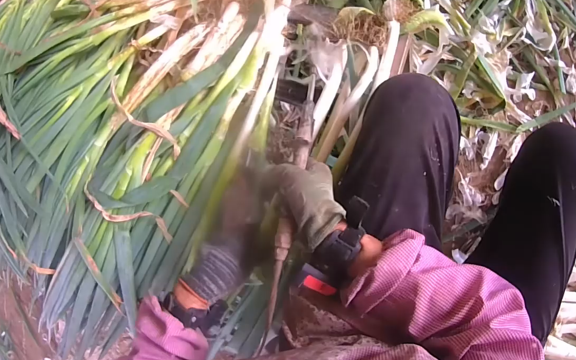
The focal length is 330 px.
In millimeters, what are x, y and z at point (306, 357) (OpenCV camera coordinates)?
(24, 185, 301)

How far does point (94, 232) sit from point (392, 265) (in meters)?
0.48

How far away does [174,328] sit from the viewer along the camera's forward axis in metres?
0.35

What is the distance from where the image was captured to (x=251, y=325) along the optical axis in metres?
0.49

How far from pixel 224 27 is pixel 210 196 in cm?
29.5

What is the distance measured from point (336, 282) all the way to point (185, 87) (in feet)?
1.26

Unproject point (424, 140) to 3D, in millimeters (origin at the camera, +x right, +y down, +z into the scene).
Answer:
(163, -44, 358)

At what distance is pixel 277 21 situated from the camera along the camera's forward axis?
523 millimetres

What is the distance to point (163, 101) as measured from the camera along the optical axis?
49.2 centimetres

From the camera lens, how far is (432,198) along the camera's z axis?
37.0 cm

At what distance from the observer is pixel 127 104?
50.8 centimetres

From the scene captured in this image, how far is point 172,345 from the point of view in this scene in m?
0.35

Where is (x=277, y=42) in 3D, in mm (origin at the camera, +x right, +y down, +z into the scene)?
(-15, -243, 539)

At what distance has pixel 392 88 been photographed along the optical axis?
1.199 ft

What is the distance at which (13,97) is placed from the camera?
46.9 cm

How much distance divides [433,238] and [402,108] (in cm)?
16.8

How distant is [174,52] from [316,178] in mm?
343

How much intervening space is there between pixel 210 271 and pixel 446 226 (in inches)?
24.01
